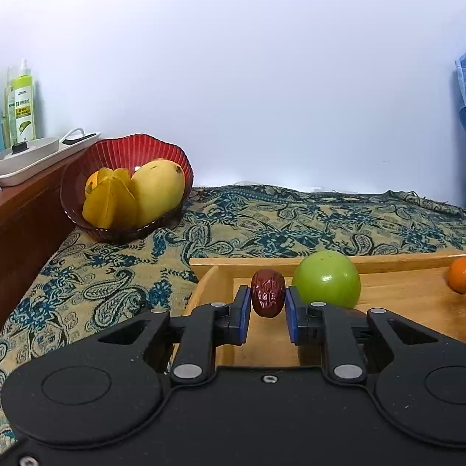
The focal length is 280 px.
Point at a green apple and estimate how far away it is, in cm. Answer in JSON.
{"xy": [326, 276], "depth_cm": 20.6}
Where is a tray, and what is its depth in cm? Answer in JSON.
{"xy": [408, 285], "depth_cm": 26.8}
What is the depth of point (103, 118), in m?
0.51
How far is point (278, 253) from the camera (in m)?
0.33
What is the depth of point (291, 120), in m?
0.56
